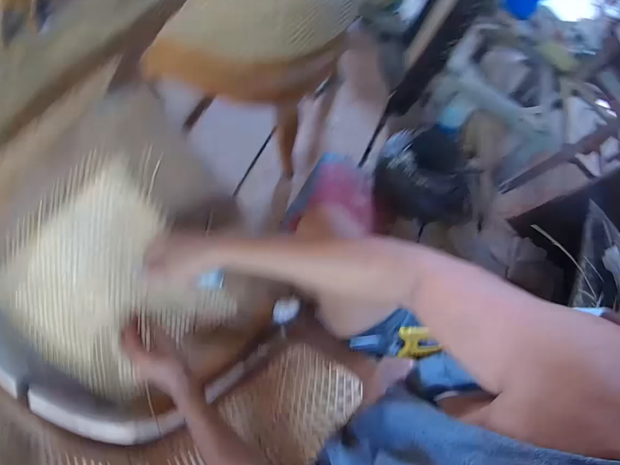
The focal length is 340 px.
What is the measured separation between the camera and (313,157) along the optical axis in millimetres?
1096

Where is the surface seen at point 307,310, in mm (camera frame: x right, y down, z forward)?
(-5, 153, 644)

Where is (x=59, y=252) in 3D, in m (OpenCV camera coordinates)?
(-0.370, 0.039, 0.395)

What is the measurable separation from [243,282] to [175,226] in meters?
0.17

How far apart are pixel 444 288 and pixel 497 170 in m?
0.99

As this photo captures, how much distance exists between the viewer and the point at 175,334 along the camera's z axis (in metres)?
0.53

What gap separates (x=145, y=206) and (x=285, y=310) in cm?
32.1

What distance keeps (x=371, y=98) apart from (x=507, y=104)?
0.63 m

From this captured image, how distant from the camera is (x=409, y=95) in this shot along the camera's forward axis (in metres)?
1.06

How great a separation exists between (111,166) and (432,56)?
937 millimetres

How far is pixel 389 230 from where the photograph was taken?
110.2cm

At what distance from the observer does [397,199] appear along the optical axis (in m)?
1.03

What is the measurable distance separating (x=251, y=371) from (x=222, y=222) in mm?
275

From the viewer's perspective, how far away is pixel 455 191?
3.105 ft

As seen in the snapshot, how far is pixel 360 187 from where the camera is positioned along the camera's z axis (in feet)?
3.58

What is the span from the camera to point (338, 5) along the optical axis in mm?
535

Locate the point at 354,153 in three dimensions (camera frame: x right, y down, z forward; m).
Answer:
(0.160, -0.282, 1.177)

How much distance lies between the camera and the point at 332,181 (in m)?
1.07
